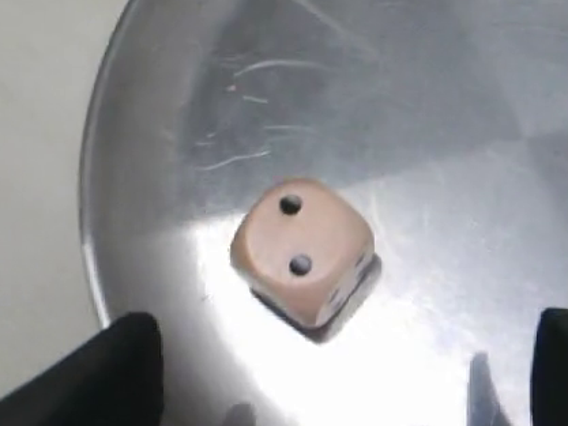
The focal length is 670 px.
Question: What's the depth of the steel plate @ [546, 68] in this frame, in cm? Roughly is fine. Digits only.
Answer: 20

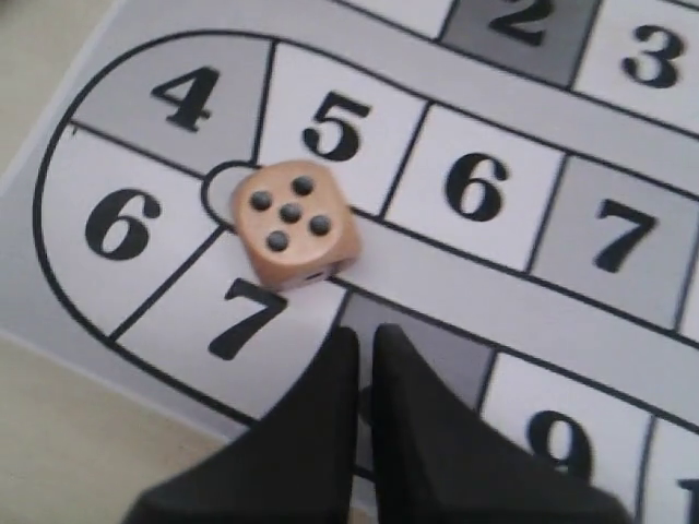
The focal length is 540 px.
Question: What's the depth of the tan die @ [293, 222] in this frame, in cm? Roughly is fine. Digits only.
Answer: 14

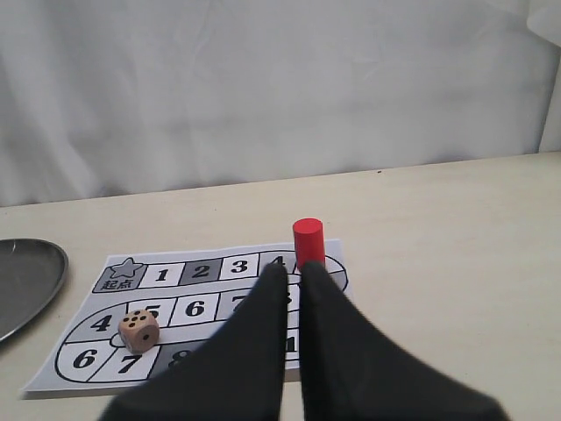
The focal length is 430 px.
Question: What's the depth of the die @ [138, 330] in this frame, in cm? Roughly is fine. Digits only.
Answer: 40

